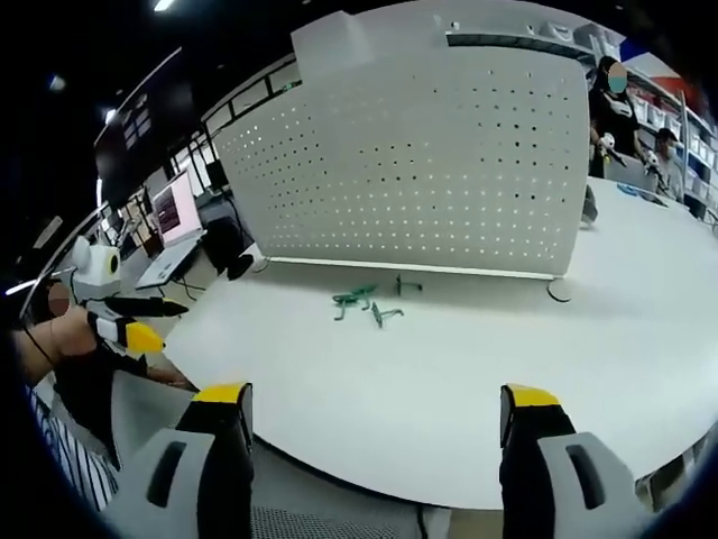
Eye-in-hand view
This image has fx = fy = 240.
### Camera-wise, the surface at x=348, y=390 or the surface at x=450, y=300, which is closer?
surface at x=348, y=390

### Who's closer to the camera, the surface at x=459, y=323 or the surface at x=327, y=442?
surface at x=327, y=442

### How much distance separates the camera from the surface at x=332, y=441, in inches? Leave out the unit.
9.0

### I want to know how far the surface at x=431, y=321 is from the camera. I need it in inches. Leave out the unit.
13.6

